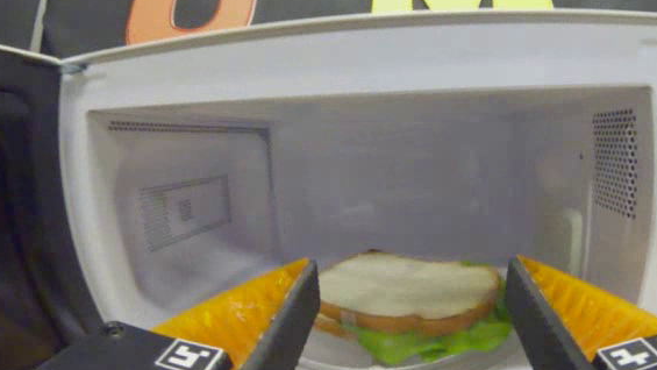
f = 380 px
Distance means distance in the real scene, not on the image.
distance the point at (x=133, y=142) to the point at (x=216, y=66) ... 9.9 centimeters
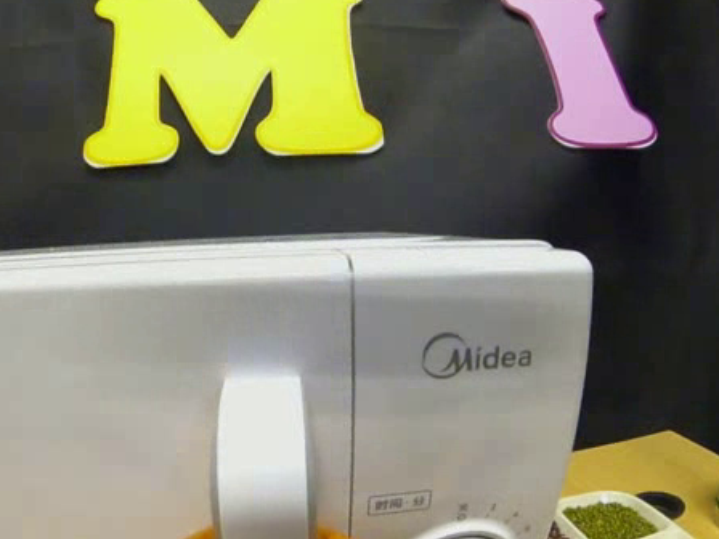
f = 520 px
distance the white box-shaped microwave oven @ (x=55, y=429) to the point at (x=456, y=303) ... 11.4 centimeters
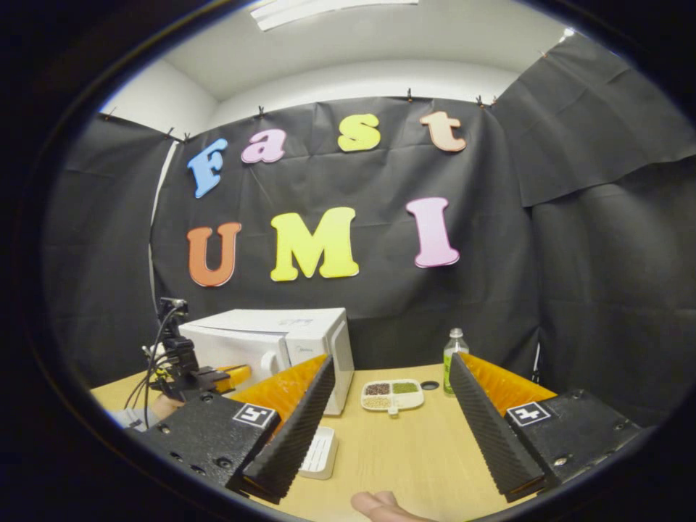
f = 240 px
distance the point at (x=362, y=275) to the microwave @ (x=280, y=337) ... 44.9 centimeters
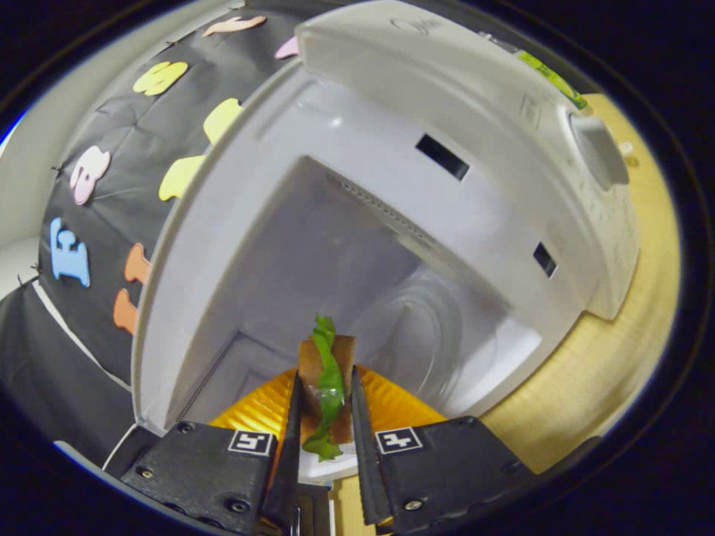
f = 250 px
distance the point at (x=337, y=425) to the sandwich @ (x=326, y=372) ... 3.5 centimeters
